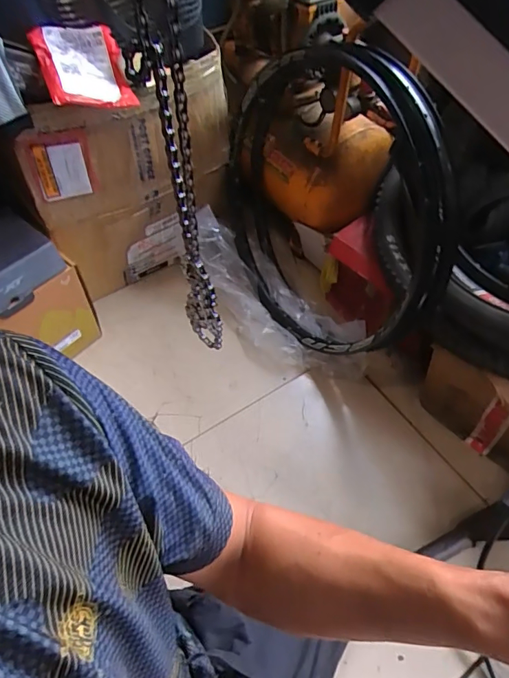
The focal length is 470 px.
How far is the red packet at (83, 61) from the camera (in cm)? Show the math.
Edges: (28, 33), (139, 104)
True span ≈ 21.6 cm
Span in pixels = √((139 − 28)² + (104 − 33)²) = 132 px
Distance = focal length × true span ÷ span in pixels = 470 × 21.6 ÷ 132 = 76.9 cm
